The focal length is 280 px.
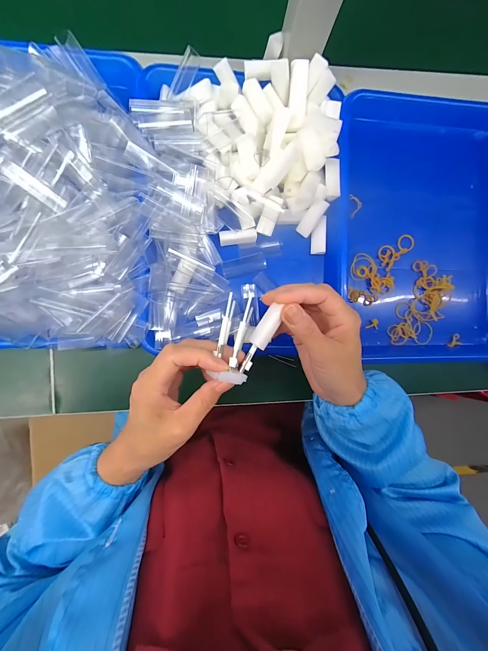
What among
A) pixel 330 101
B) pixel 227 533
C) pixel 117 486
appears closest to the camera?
pixel 227 533

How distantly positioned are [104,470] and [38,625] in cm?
9.7

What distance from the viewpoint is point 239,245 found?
35.0 cm

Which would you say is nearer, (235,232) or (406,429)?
(406,429)

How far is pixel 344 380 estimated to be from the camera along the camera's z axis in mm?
258

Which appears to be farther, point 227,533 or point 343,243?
point 343,243

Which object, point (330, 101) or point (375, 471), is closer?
point (375, 471)

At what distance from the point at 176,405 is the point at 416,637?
218mm

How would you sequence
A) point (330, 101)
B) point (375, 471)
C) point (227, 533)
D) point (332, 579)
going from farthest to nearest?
point (330, 101), point (375, 471), point (227, 533), point (332, 579)

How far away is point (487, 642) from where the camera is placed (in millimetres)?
167

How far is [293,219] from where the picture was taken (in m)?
0.346

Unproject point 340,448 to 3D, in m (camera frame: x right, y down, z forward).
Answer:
(0.109, 0.140, 0.316)

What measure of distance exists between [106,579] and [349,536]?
17.1 centimetres

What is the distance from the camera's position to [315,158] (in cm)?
30.7

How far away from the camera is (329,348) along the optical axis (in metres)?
0.253

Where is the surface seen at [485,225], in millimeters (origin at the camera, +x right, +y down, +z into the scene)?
(341, -142, 394)

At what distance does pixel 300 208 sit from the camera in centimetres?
33.8

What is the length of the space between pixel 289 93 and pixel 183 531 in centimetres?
45.7

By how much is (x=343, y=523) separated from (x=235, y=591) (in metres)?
0.092

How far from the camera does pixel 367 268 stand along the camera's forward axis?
36.9 cm

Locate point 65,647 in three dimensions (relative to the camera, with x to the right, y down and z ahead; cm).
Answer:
(-10.0, 17.9, 15.5)

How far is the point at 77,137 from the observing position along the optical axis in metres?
0.278

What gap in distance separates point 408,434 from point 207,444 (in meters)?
0.210
